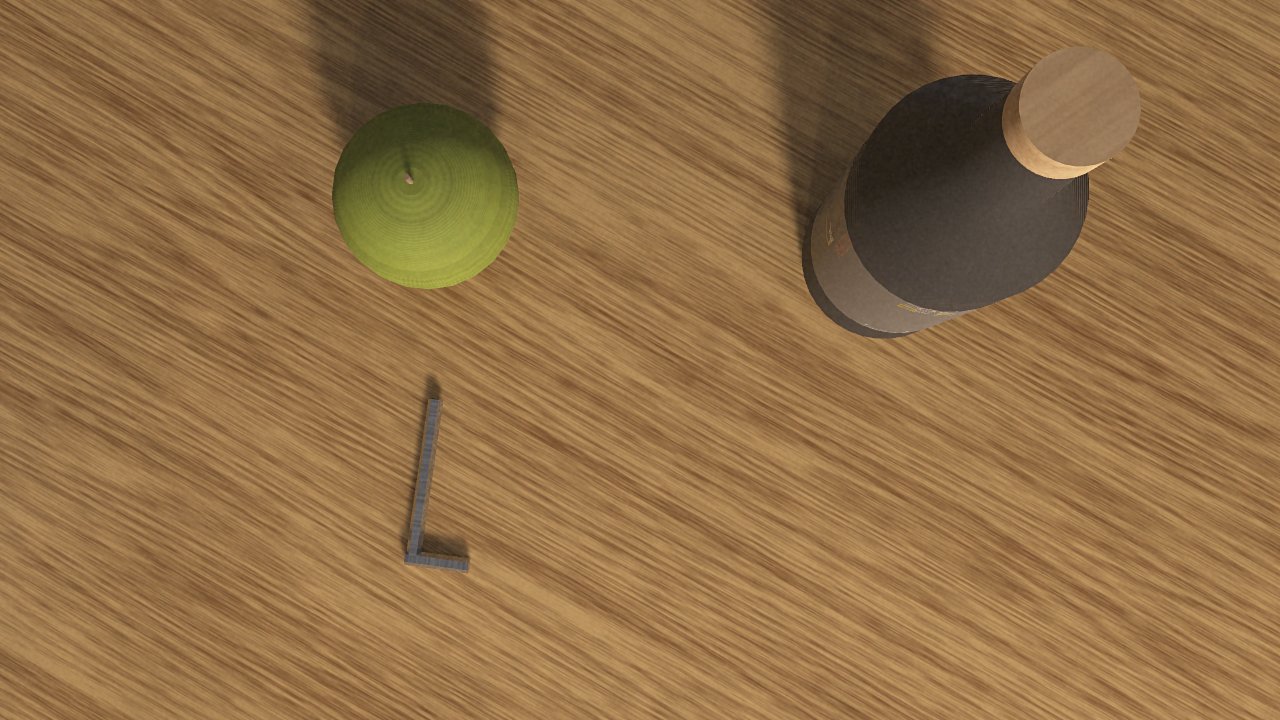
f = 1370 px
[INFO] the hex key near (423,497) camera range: 0.631 metres
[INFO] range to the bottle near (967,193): 0.405 metres
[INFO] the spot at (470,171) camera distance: 0.575 metres
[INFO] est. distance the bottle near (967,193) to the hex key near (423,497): 0.320 metres
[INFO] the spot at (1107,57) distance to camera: 0.340 metres
